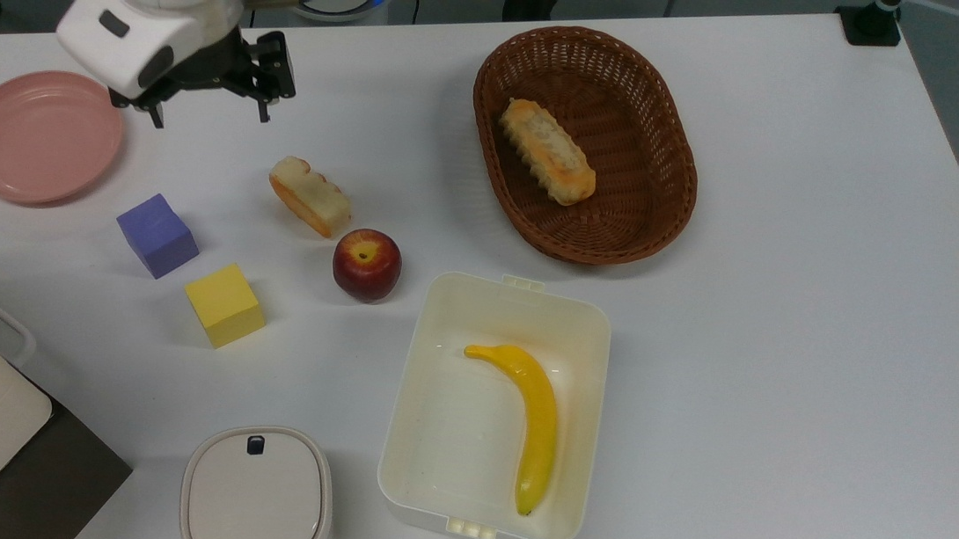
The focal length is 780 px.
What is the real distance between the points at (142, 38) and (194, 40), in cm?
3.6
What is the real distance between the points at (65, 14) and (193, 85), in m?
0.144
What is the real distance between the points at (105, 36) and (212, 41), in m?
0.071
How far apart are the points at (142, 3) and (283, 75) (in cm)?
16.5
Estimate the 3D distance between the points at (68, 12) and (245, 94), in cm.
17.1
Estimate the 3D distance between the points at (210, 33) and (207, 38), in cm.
0.5
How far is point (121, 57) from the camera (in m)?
0.502
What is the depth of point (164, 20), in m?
0.499
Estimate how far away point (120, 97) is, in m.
0.641
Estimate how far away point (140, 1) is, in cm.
49.1
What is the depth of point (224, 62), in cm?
58.4
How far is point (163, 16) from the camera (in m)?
0.499
